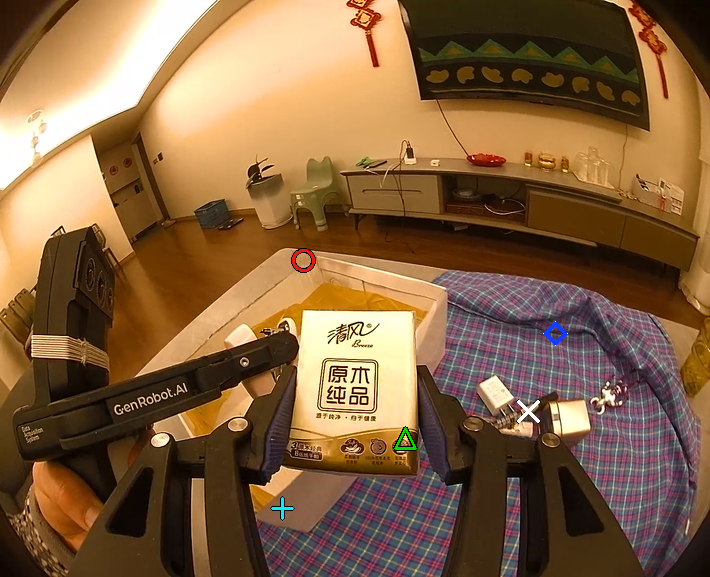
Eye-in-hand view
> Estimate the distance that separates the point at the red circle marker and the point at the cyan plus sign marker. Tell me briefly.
approx 24.9 in
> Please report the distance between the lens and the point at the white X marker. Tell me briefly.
I'd say 10.2 in.
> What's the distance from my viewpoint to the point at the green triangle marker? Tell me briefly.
The point at the green triangle marker sits about 3.4 in away.
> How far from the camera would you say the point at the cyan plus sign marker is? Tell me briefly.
6.4 in, roughly.
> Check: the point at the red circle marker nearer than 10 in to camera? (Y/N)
N
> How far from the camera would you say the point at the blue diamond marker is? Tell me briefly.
Estimated at 13.8 in.
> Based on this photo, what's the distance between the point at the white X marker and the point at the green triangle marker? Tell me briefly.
Roughly 10.6 in.
